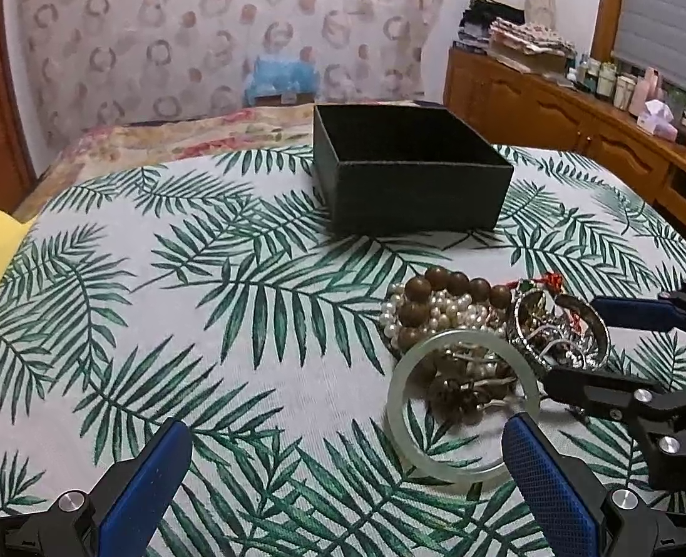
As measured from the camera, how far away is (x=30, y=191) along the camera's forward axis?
84.3cm

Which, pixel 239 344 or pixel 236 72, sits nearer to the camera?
pixel 239 344

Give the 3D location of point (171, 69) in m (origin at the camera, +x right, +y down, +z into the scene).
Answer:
(-0.887, -1.113, 1.660)

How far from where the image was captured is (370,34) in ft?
5.927

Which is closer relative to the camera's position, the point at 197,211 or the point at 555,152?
the point at 197,211

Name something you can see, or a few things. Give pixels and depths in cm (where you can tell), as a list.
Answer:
- open black box [410,173]: 23.7 cm
- pale green jade bangle [464,408]

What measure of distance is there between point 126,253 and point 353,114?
0.221 m

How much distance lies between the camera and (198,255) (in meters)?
0.247

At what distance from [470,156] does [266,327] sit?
0.222m

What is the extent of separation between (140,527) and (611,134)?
156.6cm

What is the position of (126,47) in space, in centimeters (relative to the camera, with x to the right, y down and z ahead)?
(-110.2, -121.7, 149.0)

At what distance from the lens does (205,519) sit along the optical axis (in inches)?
4.97

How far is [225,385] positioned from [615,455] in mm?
206

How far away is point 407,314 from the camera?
18.5 cm

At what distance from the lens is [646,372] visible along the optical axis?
18.8 cm

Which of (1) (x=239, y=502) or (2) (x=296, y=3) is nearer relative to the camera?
(1) (x=239, y=502)

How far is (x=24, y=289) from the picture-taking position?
214 mm

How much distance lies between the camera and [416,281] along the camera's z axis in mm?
191
